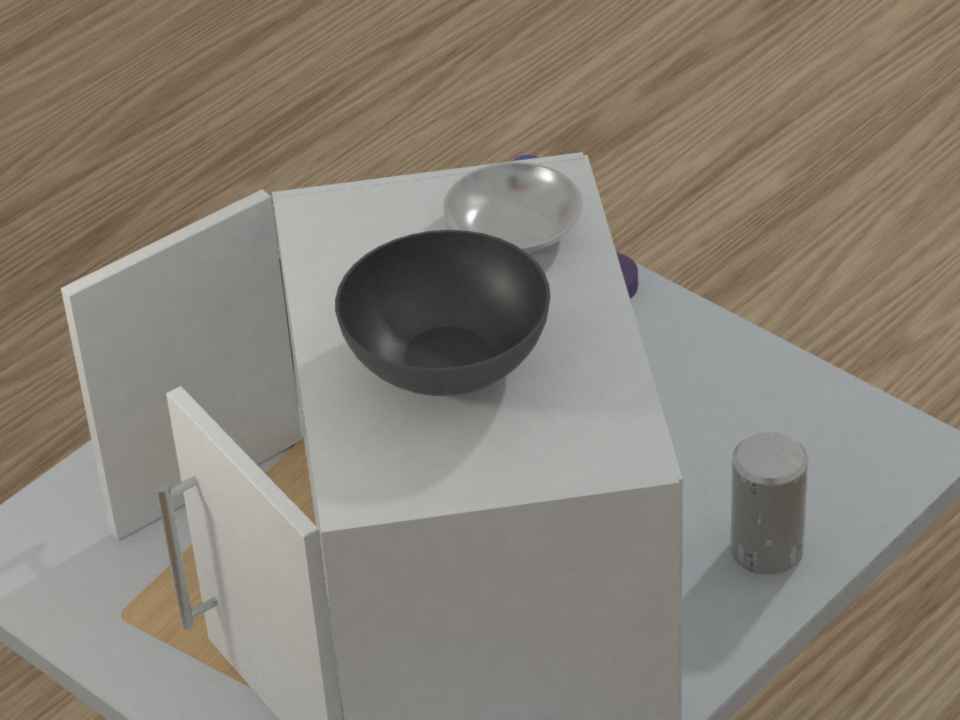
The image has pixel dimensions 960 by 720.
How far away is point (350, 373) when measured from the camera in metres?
2.15

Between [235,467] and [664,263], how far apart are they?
1629 millimetres

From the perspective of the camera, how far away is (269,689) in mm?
2251

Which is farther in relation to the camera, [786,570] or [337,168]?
[337,168]

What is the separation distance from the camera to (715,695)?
2.27 m

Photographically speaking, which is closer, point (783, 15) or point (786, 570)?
point (786, 570)

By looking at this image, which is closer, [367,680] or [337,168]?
[367,680]

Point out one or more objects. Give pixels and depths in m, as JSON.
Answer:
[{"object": "can", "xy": [768, 503], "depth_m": 2.300}]

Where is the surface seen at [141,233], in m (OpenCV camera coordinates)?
(-0.479, -0.179, 3.728)

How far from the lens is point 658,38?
4021mm

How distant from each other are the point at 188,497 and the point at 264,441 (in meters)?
0.29

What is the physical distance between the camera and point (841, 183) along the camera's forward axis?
3738 mm

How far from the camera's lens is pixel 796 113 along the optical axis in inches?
152.13

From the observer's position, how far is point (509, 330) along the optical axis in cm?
215.6

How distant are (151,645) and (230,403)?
240 millimetres

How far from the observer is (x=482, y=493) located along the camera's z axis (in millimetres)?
2035

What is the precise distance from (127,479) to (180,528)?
79mm

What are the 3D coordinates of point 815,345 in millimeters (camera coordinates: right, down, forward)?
(443, -19, 3486)
